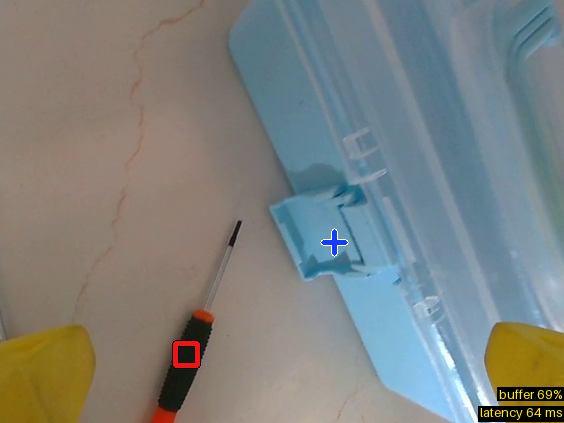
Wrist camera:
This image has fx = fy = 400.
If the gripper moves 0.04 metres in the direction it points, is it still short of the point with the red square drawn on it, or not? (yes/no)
Yes.
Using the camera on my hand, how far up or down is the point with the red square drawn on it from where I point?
Go 0.076 metres down.
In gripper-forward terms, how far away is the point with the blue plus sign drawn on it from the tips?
0.089 metres from the fingertips.
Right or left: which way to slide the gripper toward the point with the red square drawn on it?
The point with the red square drawn on it? left.
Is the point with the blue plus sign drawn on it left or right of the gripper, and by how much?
Should be 0.022 metres to the right.
